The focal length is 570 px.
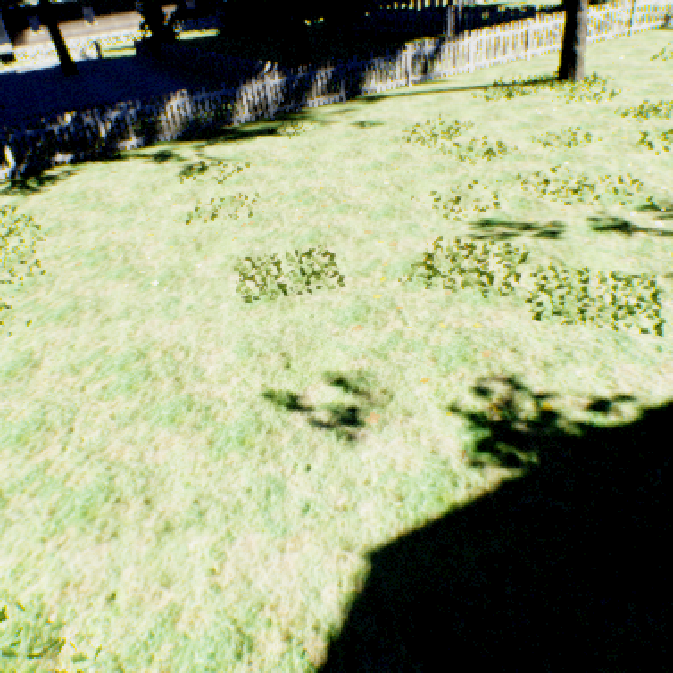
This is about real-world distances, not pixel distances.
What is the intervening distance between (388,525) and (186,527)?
65.0 inches

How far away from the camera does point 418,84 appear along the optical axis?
63.5 feet

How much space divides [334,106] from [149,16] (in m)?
21.3

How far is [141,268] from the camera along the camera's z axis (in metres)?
9.13

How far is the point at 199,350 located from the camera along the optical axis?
6916 mm

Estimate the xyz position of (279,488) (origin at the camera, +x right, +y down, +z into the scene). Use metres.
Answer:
(-0.50, 1.31, 4.97)

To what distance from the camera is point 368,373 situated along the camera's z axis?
20.3 ft

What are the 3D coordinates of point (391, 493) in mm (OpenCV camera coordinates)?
(447, 1298, 4803)

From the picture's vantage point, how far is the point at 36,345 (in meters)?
7.44

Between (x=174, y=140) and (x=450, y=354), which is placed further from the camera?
(x=174, y=140)

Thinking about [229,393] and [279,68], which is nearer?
[229,393]

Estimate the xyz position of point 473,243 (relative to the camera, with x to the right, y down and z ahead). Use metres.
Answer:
(2.01, -1.38, 8.50)

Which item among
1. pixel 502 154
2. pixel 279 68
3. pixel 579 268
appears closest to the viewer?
pixel 579 268

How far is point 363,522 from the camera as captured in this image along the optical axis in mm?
4593

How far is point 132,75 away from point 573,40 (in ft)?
80.9

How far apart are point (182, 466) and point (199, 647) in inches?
68.8

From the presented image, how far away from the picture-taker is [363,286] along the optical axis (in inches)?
309

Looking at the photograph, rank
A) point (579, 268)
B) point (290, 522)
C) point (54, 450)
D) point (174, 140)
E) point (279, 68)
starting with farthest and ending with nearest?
point (279, 68) → point (174, 140) → point (579, 268) → point (54, 450) → point (290, 522)

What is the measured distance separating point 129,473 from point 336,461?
1940mm

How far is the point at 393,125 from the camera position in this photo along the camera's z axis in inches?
593

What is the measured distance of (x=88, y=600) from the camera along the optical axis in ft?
13.9

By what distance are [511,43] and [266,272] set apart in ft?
54.6

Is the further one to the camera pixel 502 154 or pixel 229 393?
pixel 502 154
